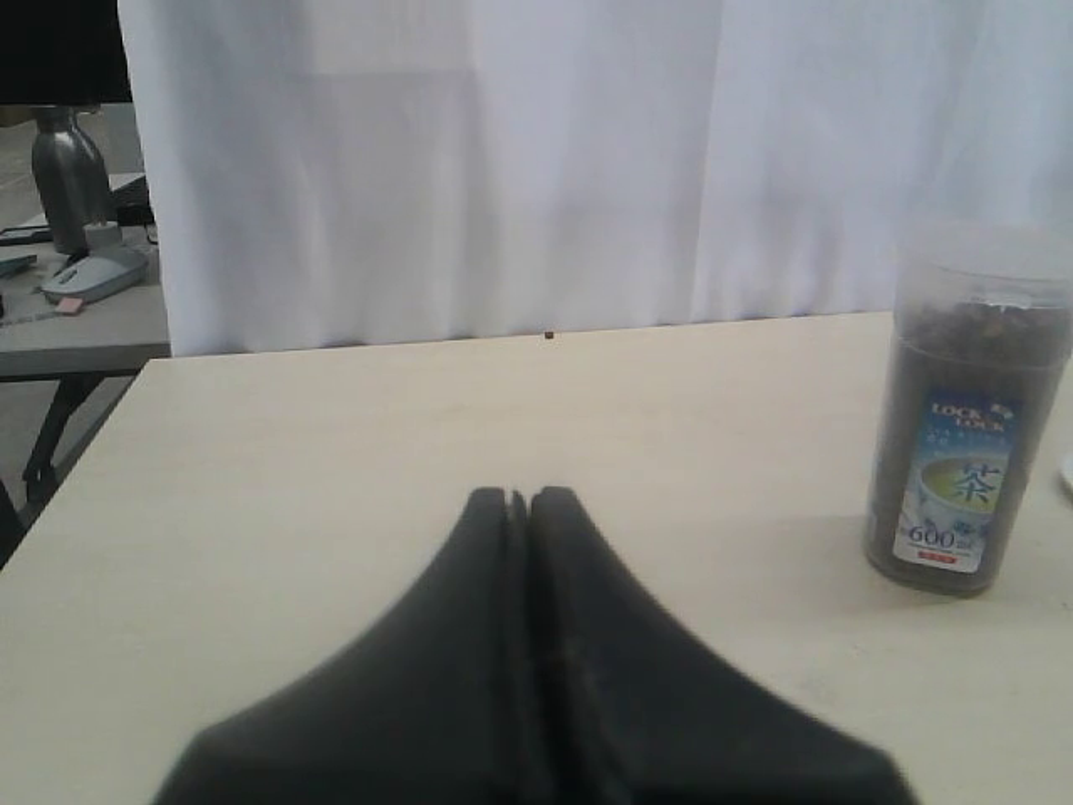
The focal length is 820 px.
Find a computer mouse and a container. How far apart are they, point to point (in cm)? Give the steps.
Computer mouse: pixel (109, 269), depth ≈ 89.3 cm
Container: pixel (984, 292), depth ≈ 33.7 cm
Offset across the image ≈ 64.0 cm
Depth offset = 89.3 − 33.7 = 55.6 cm
Straight-line distance = √(offset across the image² + depth offset²) = √(64.0² + 55.6²) = 84.8 cm
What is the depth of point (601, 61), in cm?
60.2
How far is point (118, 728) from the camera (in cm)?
35.1
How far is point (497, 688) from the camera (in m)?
0.066
